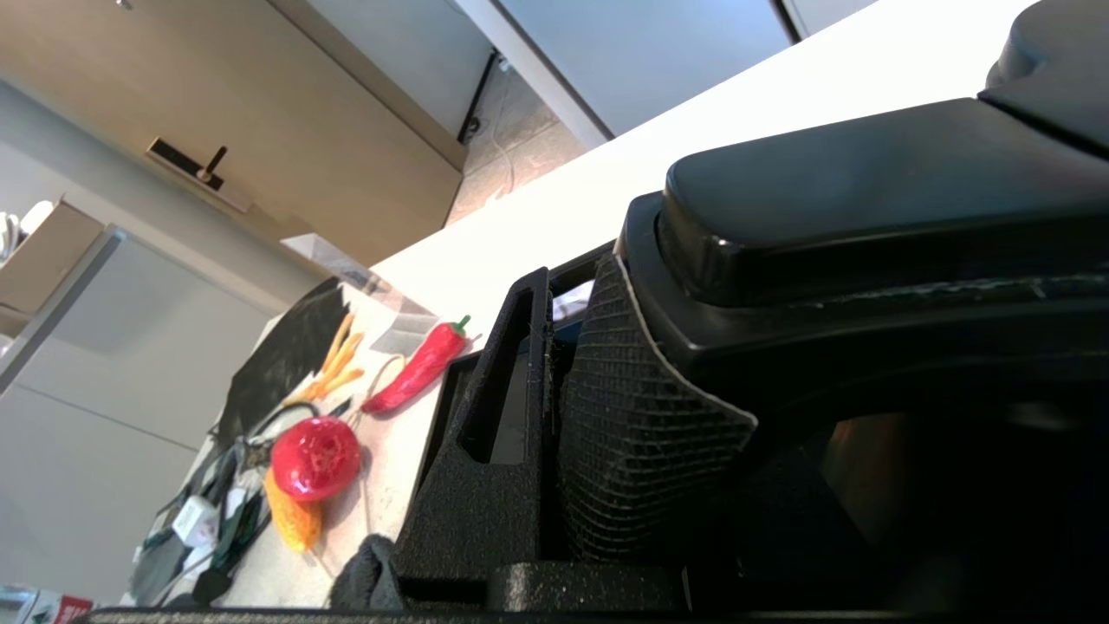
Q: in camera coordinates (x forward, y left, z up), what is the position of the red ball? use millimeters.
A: 510, 218, -122
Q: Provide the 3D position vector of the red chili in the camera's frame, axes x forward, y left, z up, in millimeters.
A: 532, 105, -22
